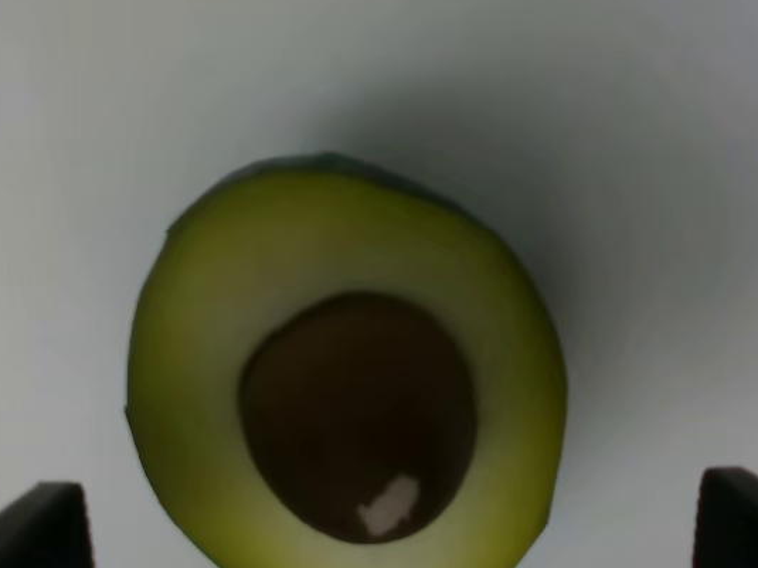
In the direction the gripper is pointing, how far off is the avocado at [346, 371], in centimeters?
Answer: about 0.9 centimeters
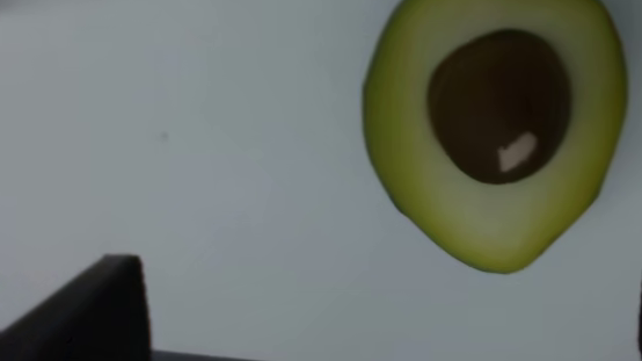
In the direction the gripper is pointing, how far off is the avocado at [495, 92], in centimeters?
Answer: about 6.1 centimeters
